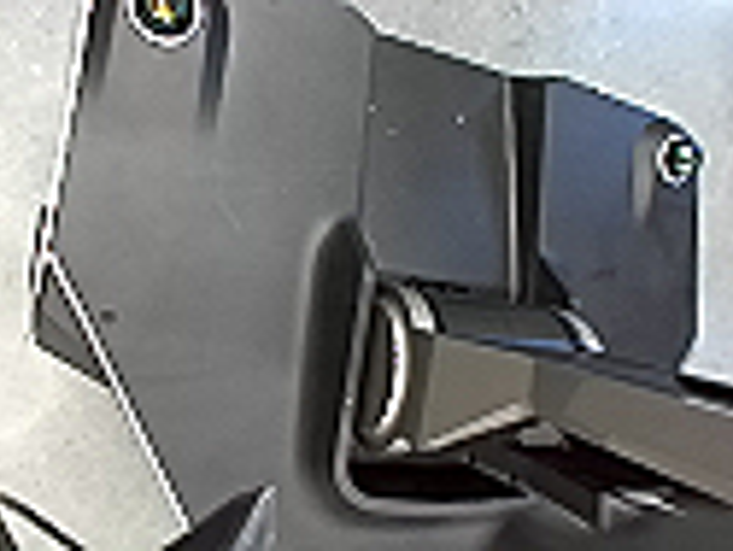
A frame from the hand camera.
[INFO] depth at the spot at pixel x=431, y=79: 0.540 m
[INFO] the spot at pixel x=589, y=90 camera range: 0.566 m
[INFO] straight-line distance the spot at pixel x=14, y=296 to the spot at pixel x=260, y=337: 0.415 m
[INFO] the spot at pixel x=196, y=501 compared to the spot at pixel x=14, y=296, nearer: the spot at pixel x=196, y=501
